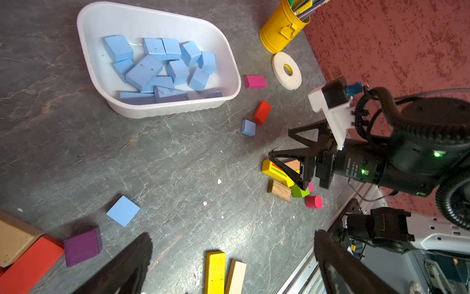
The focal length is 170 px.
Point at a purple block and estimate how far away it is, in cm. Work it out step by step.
Location: (81, 245)
Endpoints: (78, 235), (88, 259)
Size in pixels = sqrt((88 - 78)^2 + (259 - 235)^2) = 26 px
Physical size ≈ 2.9 cm
Depth = focal length * physical size / size in pixels = 170 * 2.9 / 26 = 19.0 cm
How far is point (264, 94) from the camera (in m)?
0.466
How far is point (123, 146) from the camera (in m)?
0.266
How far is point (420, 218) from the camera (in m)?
0.355
